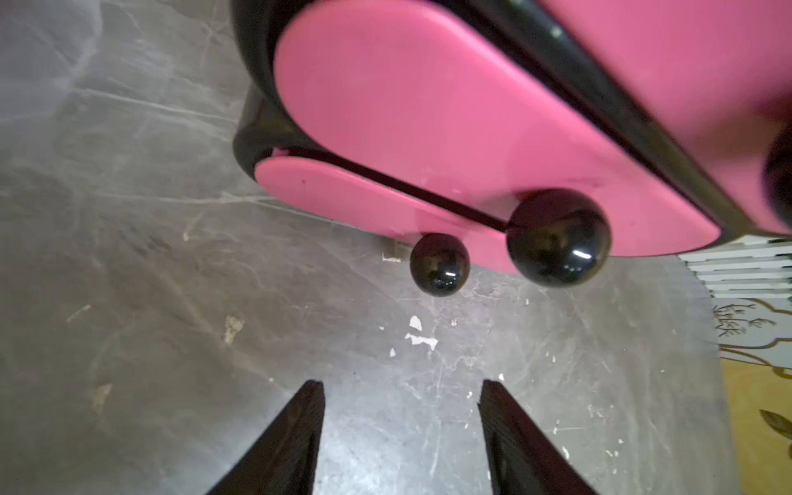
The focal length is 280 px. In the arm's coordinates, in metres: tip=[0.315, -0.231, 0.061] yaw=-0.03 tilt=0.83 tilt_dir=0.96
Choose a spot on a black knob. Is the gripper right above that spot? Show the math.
Black knob: at (557, 231)
Where the gripper would land: (341, 364)
Offset right in the picture ≈ 0.024 m
Offset up in the picture ≈ 0.048 m
Picture right, in the arm's axes = (cos(yaw), sin(yaw)) = (cos(-0.03), sin(-0.03)) = (1.000, -0.030)
Picture up, in the arm's axes = (-sin(yaw), cos(yaw)) = (0.030, 1.000)
Move = offset right * picture right + offset up * picture up = 0.024 * (1.000, -0.030) + 0.048 * (0.030, 1.000) = (0.025, 0.047) m
Target = tip + move = (0.315, -0.231) + (0.025, 0.047) = (0.340, -0.184) m
Distance to move = sqrt(0.025^2 + 0.047^2) = 0.053 m
Lined up (within 0.02 m)? 0.053 >= 0.02, so no
